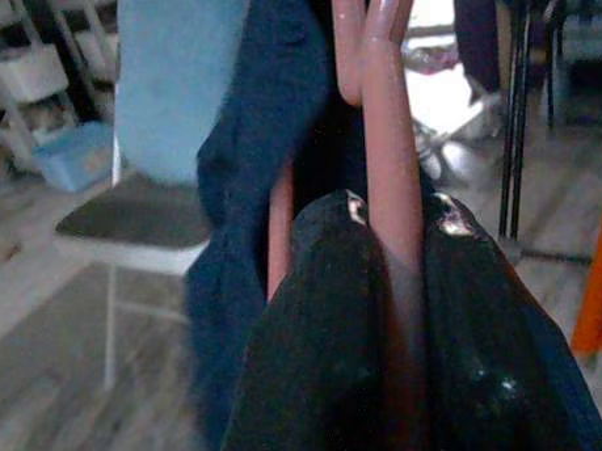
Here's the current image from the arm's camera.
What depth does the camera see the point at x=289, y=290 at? 2.6 inches.
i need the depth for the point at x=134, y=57 39.5 inches.
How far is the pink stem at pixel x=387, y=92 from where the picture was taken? 3.5 inches.
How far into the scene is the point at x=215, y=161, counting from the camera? 7.1 inches.
